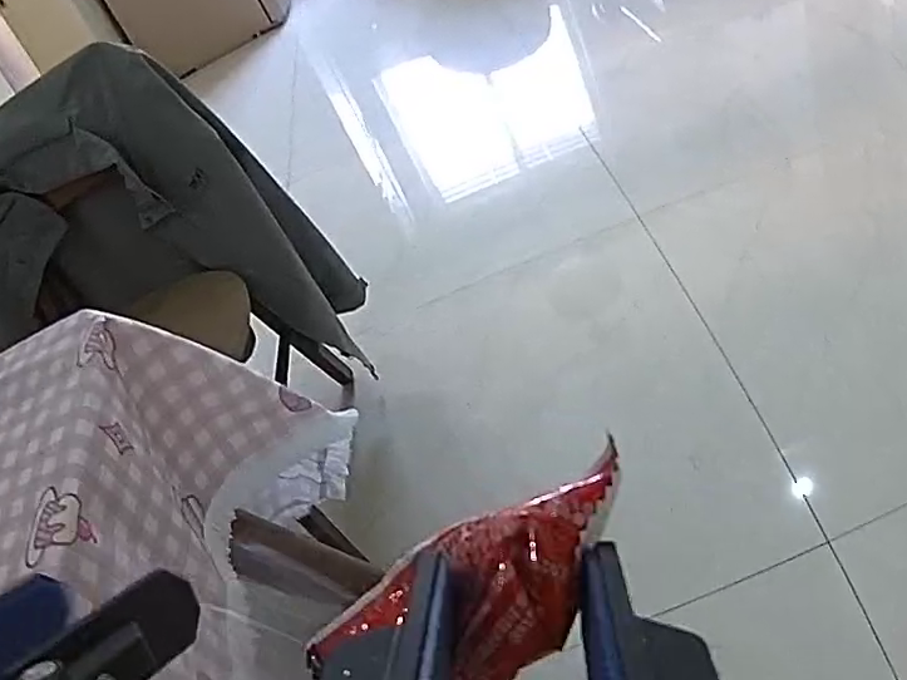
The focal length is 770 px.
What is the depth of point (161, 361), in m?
0.53
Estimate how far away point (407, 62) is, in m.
2.41
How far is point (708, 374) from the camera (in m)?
1.19
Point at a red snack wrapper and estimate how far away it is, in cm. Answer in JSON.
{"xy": [518, 556], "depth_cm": 11.6}
